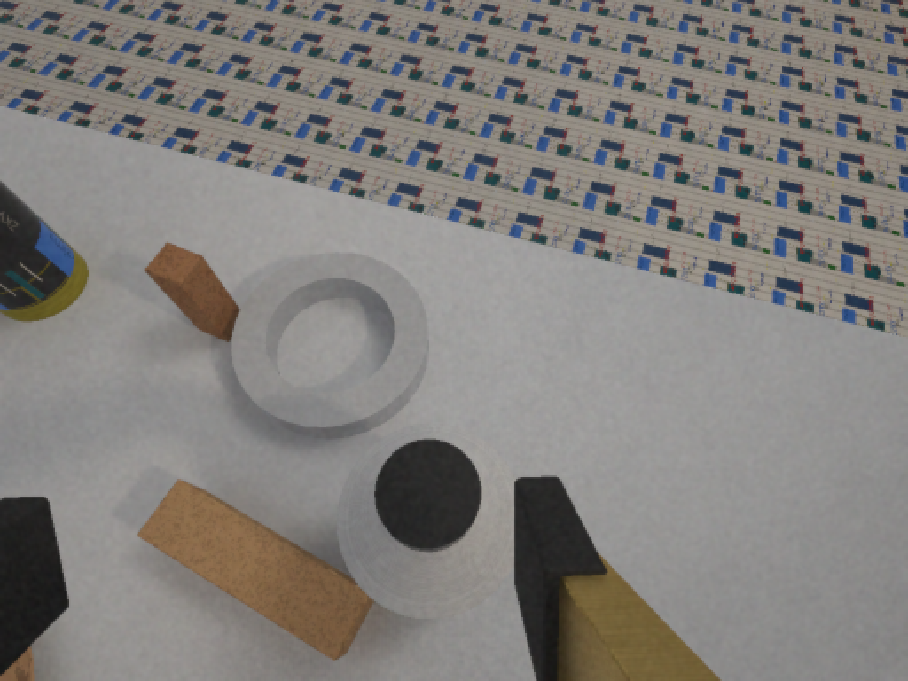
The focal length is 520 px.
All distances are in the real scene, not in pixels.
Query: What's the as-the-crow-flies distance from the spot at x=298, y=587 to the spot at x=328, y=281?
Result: ~0.175 meters.
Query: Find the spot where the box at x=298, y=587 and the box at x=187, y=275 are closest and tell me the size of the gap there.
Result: ~0.091 meters.
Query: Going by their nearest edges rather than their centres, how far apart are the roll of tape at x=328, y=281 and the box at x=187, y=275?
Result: ~0.007 meters.
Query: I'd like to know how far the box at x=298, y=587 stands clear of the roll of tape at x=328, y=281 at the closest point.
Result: ~0.050 meters.
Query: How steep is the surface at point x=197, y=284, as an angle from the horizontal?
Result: ~90 degrees.
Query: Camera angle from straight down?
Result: ~26 degrees.
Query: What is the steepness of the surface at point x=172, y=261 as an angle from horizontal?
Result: ~0 degrees.
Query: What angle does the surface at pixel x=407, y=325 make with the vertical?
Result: ~90 degrees.
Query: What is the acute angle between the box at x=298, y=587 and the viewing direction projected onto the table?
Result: ~65 degrees.
